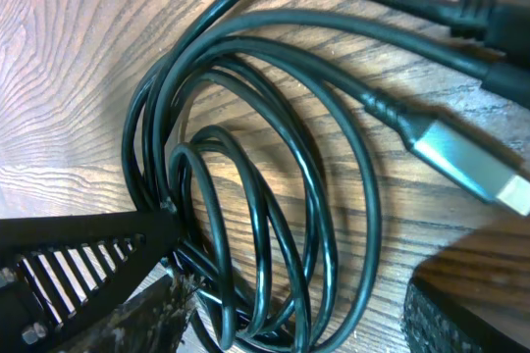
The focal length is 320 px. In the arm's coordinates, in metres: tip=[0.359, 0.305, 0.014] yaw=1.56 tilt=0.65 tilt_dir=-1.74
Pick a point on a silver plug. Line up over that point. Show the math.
Silver plug: at (469, 168)
Where the gripper would land: (324, 270)
Error right in the image ≈ 0.036 m
Error up in the image ≈ 0.041 m
Image right, in the arm's axes = (cos(yaw), sin(yaw)) = (cos(1.56), sin(1.56)) = (0.011, 1.000)
Image up, in the arm's axes = (-sin(yaw), cos(yaw)) = (-1.000, 0.011)
Move = error right · image right + error up · image up = 0.036 · (0.011, 1.000) + 0.041 · (-1.000, 0.011) = (-0.041, 0.036) m
Target = tip + move = (0.359, 0.305) + (-0.041, 0.036) = (0.318, 0.341) m
Distance to move = √((-0.041)² + 0.036²) = 0.055 m
Lined up already (within 0.02 m)? 0.055 ≥ 0.02, so no
